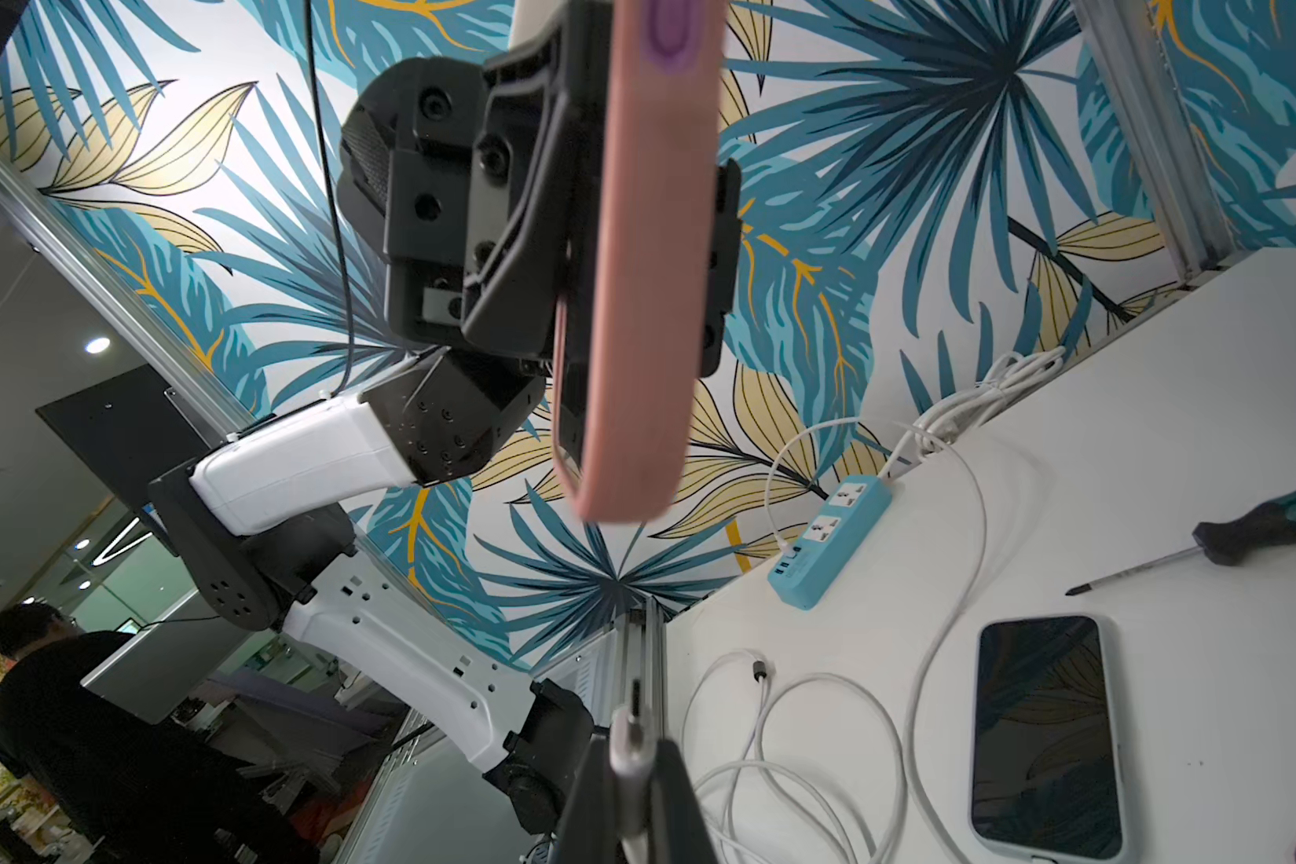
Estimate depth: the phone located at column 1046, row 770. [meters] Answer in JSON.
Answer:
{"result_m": 0.307}
